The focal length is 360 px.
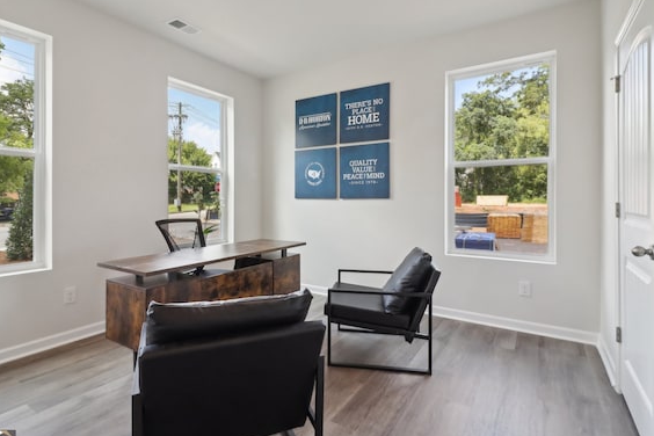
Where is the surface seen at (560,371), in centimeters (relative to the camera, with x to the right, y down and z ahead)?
(162, 107, 260)

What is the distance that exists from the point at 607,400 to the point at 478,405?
0.78 m

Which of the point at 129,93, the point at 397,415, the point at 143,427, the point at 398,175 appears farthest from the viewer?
the point at 398,175

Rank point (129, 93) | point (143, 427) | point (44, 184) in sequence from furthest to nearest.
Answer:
point (129, 93) > point (44, 184) > point (143, 427)

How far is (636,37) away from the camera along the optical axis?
1.94 meters

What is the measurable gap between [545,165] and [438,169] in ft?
3.01

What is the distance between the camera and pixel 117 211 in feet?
10.7

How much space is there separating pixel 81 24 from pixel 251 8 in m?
1.45

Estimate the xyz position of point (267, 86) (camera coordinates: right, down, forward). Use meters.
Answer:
(-0.84, -1.84, 4.92)

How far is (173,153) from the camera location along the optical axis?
3.87 meters

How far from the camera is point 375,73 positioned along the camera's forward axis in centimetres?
402

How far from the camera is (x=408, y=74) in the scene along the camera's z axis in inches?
151

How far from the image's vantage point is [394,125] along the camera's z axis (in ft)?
12.9

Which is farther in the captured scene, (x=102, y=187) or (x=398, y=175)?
(x=398, y=175)

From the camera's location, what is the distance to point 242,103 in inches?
183

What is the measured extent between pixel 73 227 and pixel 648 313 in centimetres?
385

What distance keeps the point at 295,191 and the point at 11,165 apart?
287 cm

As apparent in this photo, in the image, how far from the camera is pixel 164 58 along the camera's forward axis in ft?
11.9

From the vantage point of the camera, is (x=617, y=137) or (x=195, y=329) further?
(x=617, y=137)

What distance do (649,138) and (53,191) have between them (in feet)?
12.7

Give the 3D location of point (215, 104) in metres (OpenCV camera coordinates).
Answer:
(-1.41, -1.42, 4.40)

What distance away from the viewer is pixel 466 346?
119 inches

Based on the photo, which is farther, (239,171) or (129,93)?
(239,171)
